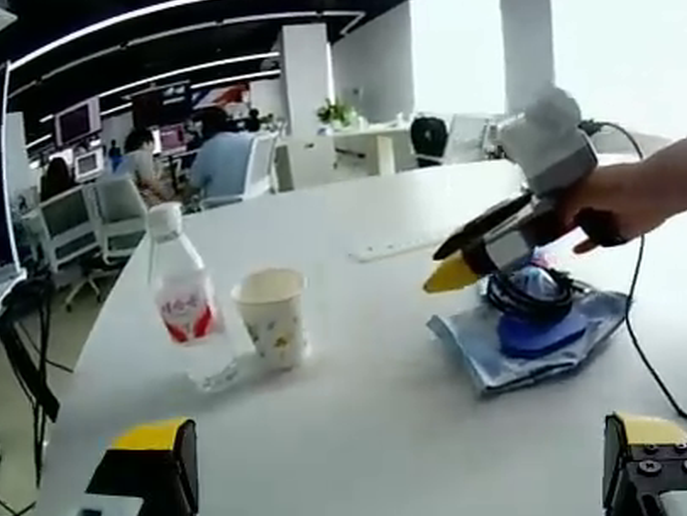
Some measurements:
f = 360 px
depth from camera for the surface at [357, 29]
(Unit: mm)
~5400mm
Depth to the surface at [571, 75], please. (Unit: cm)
~221.2cm
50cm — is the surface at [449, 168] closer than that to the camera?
No
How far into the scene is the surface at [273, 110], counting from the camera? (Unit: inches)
~228.6in
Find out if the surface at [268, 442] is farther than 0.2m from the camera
Yes
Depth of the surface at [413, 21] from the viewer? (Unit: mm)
~3981mm
